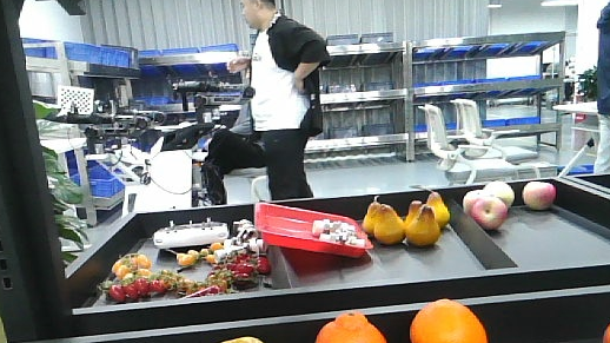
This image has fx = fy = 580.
Question: gripper aperture needed for the red apple at <489, 211>?
Answer: 0.3ft

